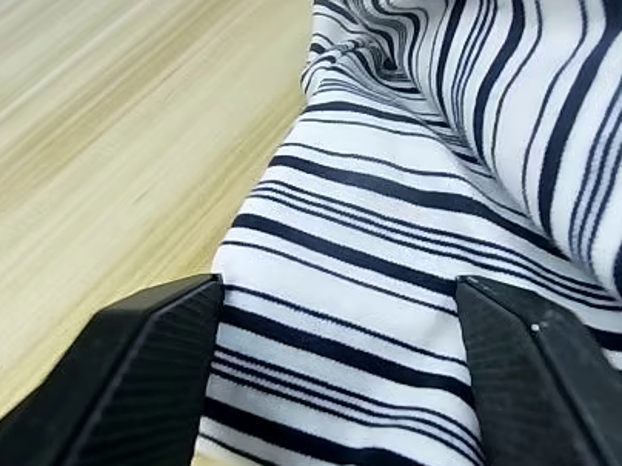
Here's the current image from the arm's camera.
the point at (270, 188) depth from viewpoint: 12.4 centimeters
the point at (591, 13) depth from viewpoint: 7.8 centimeters
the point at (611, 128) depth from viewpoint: 7.9 centimeters
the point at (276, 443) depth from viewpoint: 8.7 centimeters
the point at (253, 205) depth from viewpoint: 12.1 centimeters
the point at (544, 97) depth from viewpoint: 8.8 centimeters
